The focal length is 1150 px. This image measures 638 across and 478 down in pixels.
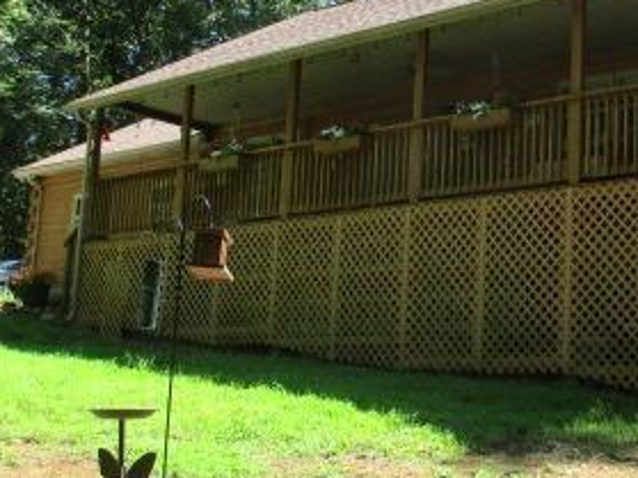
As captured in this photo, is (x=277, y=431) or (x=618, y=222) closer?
(x=277, y=431)

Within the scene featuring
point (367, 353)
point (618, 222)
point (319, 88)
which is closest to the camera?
point (618, 222)

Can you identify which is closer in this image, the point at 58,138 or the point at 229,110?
the point at 229,110

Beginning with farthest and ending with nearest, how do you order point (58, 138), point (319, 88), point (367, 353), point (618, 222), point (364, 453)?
point (58, 138) → point (319, 88) → point (367, 353) → point (618, 222) → point (364, 453)

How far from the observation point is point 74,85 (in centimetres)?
4161

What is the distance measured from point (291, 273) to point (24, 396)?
17.0 feet

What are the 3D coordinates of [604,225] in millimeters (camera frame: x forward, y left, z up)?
(12535, -3159, 143)

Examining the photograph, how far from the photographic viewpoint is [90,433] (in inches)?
390

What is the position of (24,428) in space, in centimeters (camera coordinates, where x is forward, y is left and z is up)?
(1011, 241, -156)

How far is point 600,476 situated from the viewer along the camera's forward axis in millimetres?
8586

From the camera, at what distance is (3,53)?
38.0 m

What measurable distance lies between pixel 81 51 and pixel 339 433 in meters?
31.4

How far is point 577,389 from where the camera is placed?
39.7 feet

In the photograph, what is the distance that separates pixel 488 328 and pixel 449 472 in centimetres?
484

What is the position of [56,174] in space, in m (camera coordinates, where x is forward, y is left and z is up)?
(27.11, 5.90, 1.49)

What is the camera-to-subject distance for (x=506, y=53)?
53.2 feet

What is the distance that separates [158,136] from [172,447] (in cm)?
1610

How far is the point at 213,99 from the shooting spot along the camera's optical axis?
65.7 feet

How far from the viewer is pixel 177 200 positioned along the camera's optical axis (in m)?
17.8

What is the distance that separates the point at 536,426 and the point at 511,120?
180 inches

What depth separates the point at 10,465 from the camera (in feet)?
28.9

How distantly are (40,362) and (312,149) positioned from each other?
14.8 ft

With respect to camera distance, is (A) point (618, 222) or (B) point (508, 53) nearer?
(A) point (618, 222)
